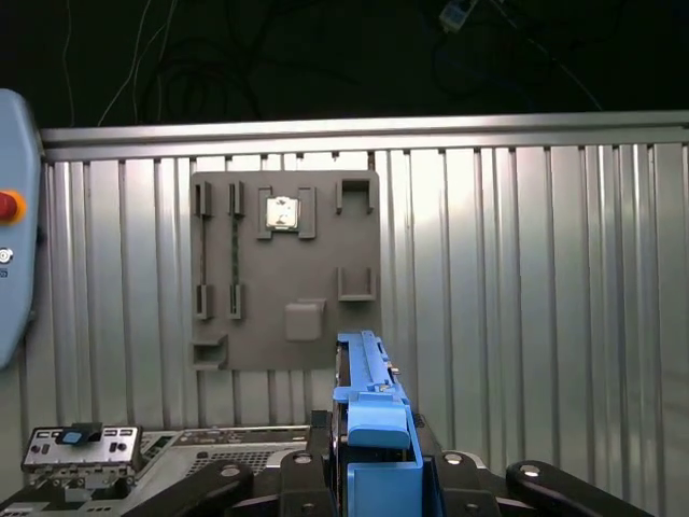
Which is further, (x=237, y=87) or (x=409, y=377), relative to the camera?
(x=237, y=87)

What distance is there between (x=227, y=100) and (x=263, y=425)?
1106 mm

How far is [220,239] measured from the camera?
0.462 meters

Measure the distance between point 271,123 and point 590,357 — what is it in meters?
0.445

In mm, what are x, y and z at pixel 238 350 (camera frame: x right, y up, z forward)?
(-116, -95, 465)

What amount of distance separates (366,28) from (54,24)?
0.973 meters

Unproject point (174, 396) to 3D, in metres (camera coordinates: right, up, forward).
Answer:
(-0.190, -0.149, 0.475)

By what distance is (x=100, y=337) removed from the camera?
18.63 inches

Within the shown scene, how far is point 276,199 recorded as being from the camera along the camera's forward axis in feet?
1.485

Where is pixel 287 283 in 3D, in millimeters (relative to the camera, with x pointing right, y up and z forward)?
(-62, -22, 466)

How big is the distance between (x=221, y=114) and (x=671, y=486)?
4.329ft

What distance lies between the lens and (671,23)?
130.9 centimetres

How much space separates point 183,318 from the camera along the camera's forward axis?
47.4 centimetres

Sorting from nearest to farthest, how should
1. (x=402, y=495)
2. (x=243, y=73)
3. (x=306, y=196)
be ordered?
1. (x=402, y=495)
2. (x=306, y=196)
3. (x=243, y=73)

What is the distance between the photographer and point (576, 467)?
1.567 ft

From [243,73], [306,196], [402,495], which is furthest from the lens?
[243,73]

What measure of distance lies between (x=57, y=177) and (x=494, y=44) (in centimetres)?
128.0

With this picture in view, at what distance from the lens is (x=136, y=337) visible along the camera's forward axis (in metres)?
0.474

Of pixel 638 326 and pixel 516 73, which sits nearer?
pixel 638 326

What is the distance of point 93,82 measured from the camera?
131.2 cm

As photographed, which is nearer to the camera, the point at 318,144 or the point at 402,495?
the point at 402,495

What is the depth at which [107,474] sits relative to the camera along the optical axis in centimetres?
34.6

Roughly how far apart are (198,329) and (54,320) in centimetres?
16.9
